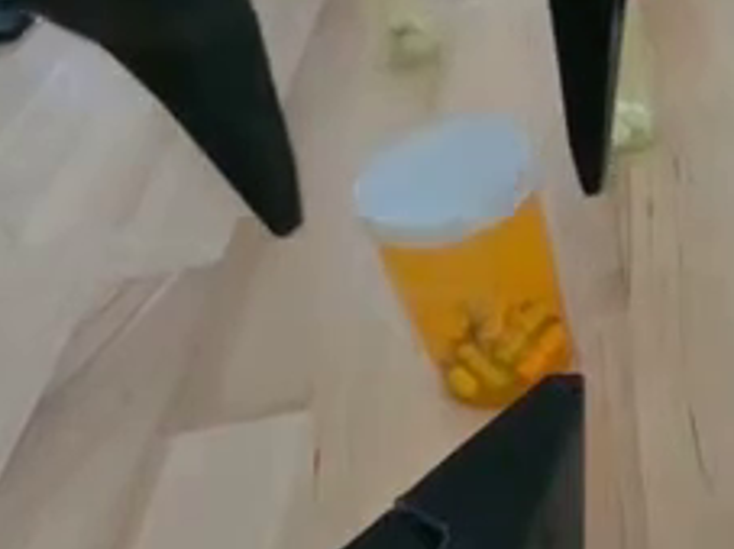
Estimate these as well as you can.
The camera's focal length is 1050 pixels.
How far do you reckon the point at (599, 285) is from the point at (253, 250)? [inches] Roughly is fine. 5 inches
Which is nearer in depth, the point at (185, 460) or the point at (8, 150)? the point at (185, 460)
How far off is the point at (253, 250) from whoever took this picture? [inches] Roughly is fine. 15 inches
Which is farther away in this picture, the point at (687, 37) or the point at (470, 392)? the point at (687, 37)
